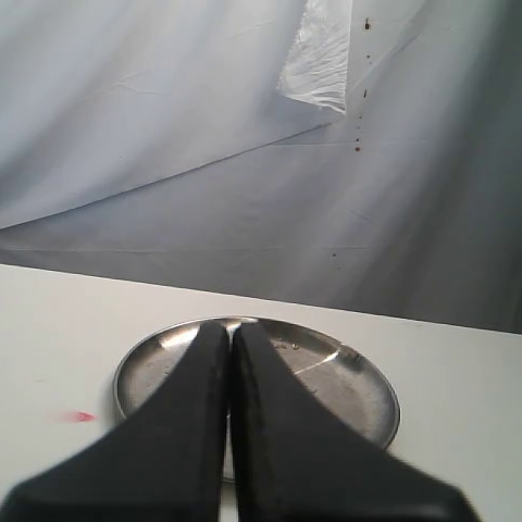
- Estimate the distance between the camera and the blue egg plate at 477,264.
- not in this picture
